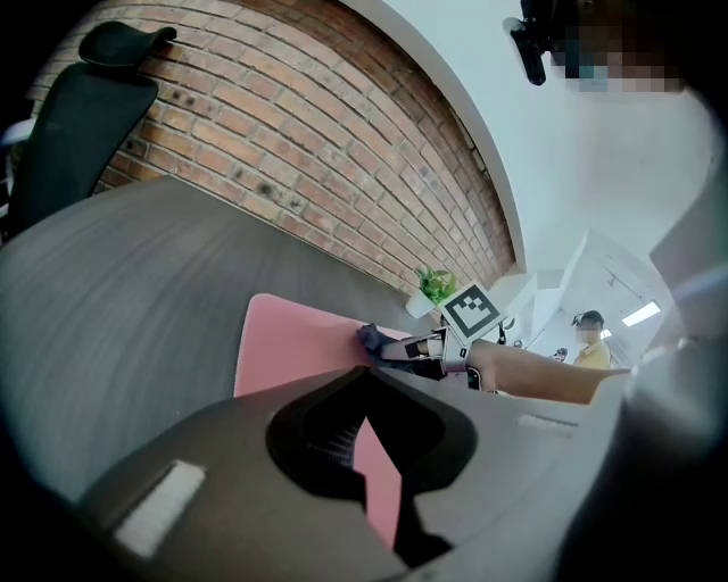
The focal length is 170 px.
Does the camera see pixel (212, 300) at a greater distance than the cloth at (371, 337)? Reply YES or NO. NO
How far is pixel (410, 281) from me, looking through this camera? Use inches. Somewhere near 32.4 inches.
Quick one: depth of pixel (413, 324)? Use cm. It's 59.0 centimetres away.
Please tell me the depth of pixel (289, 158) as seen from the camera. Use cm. The camera is 38.5 centimetres from pixel (289, 158).
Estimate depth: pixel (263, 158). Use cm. Close to 36.0 centimetres.
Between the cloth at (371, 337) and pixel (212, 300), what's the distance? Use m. 0.239 metres
